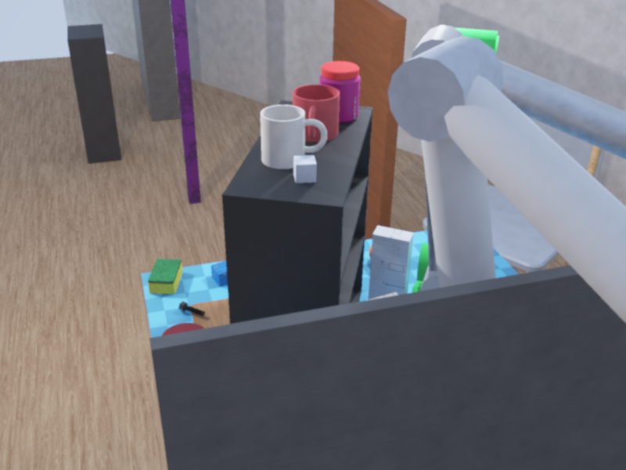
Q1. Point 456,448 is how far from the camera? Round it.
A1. Point 456,448 sits about 1.0 metres away.

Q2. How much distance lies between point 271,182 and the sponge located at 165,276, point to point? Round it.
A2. Best guess: 0.6 metres.

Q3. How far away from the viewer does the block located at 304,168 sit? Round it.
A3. About 1.1 metres from the camera.

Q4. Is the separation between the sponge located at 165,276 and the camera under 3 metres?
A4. yes

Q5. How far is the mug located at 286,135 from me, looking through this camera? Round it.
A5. I'd say 1.1 metres.

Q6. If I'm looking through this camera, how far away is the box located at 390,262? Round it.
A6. Roughly 1.5 metres.

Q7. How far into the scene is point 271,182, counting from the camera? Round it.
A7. Close to 1.1 metres.

